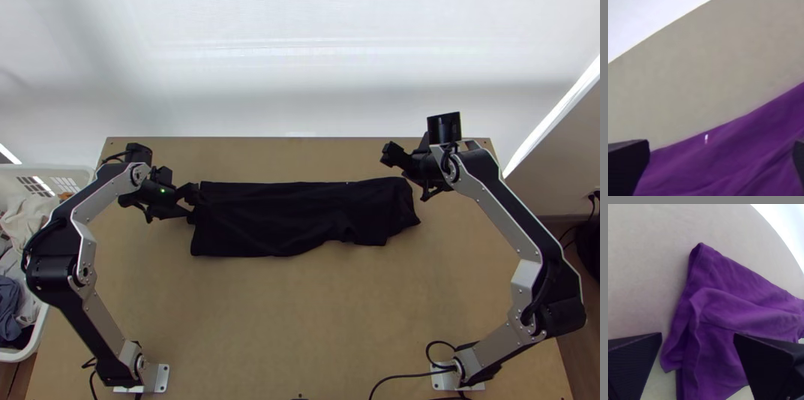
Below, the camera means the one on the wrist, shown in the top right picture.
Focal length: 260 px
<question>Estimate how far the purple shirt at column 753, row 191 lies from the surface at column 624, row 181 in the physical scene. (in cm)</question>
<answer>15.5 centimeters</answer>
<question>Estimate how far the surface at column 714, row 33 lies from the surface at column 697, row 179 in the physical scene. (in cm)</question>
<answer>17.8 centimeters</answer>
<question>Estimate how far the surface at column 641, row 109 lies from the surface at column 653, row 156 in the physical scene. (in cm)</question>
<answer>7.7 centimeters</answer>
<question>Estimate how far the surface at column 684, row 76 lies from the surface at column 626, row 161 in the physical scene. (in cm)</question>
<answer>25.0 centimeters</answer>
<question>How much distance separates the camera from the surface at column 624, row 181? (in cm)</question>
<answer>8.9 centimeters</answer>
